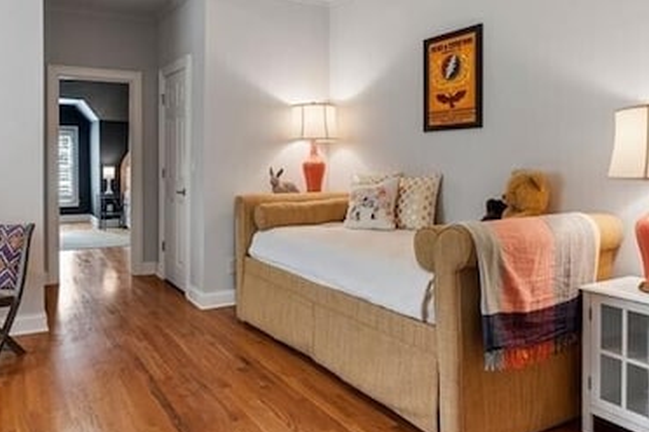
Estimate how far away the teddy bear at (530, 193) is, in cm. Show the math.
Edges: (526, 168), (526, 216)
Real size ≈ 24.6 cm
Apparent size = 216 - 168 = 48 px
Focal length ≈ 530 px
Depth = focal length × real size / apparent size = 530 × 24.6 / 48 = 271.6 cm
